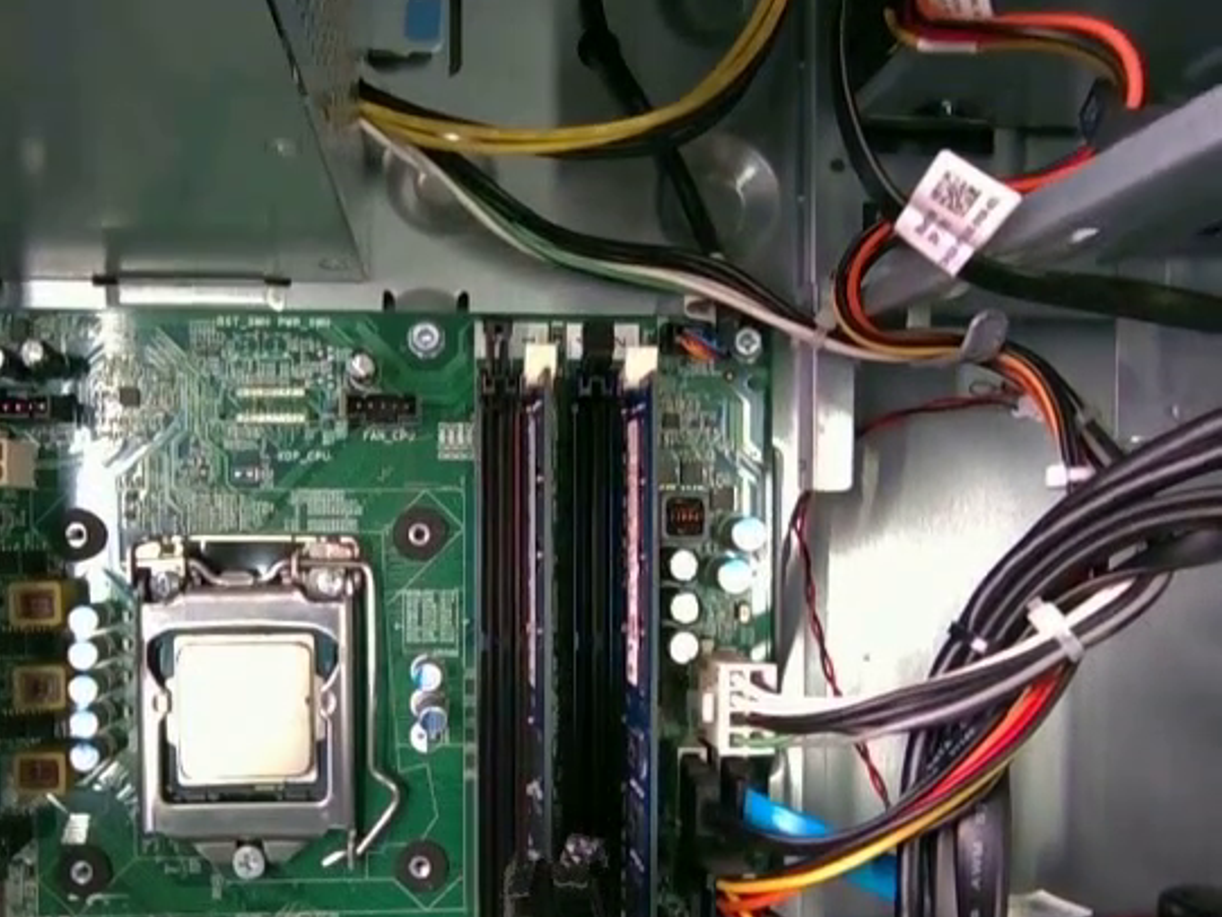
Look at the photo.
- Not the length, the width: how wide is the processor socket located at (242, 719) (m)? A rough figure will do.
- 0.03 m
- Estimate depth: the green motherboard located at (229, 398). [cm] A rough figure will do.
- 20 cm
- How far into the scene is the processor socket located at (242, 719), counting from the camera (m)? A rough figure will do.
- 0.19 m
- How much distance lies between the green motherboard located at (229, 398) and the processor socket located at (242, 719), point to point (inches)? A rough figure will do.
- 3 in
